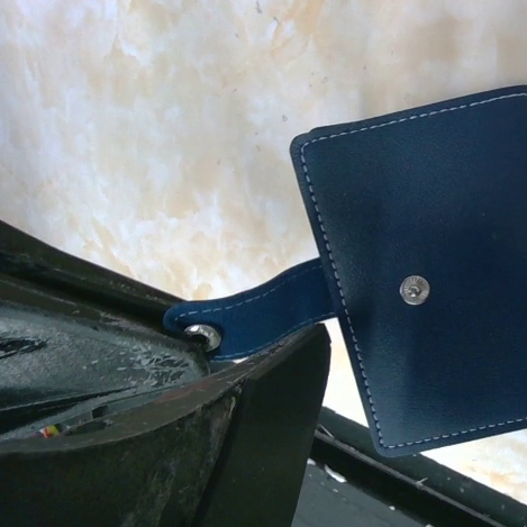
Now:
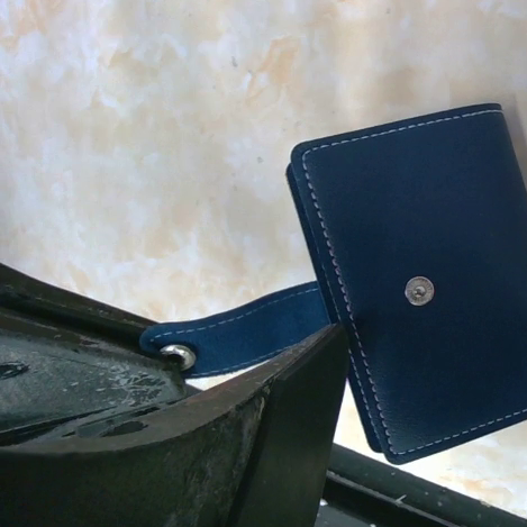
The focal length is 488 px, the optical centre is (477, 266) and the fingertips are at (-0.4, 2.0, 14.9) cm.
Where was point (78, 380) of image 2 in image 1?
[98, 358]
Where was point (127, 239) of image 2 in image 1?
[149, 197]
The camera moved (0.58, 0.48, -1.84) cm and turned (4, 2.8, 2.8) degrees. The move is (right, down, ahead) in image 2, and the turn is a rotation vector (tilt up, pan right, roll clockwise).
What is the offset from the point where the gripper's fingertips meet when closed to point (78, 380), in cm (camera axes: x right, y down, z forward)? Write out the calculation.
Match in image 1: (98, 358)
Lens distortion: small
With the camera's turn undone = (98, 358) rotated by (-4, -2.8, -2.8) degrees = (57, 419)
Disparity in y = 419 - 380 = 39 px
Pixels from centre = 419 - 266 = 153 px
Depth = (focal length × move down - pixels from centre × move ahead) / disparity = (488 × 0.48 - 153 × (-1.84)) / 39 = (234.24 - (-281.52)) / 39 = 515.76 / 39 = 13.2 cm
Right of the camera ≈ -11.0 cm
Down from the camera ≈ 3.1 cm
From the fingertips = (right, down, depth) - fingertips = (-11.0, 3.1, 13.2) - (-0.4, 2.0, 14.9) = (-10.6, 1.1, -1.7) cm
Between the fingers? no
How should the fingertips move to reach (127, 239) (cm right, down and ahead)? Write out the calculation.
Match in image 1: (149, 197)
Lens distortion: small
With the camera's turn undone = (149, 197) rotated by (-4, -2.8, -2.8) degrees = (113, 247)
Disparity in x = 113 - 127 = -14 px
Pixels from centre = 113 - 477 = -364 px
Depth = (focal length × move right - pixels from centre × move ahead) / disparity = (488 × 0.58 - (-364) × (-1.84)) / (-14) = (283.04 - 669.76) / (-14) = -386.72 / (-14) = 27.6 cm
Right of the camera ≈ -20.1 cm
Down from the camera ≈ -1.5 cm
From the fingertips = (right, down, depth) - fingertips = (-20.1, -1.5, 27.6) - (-0.4, 2.0, 14.9) = (-19.7, -3.5, 12.7) cm
Between the fingers? no
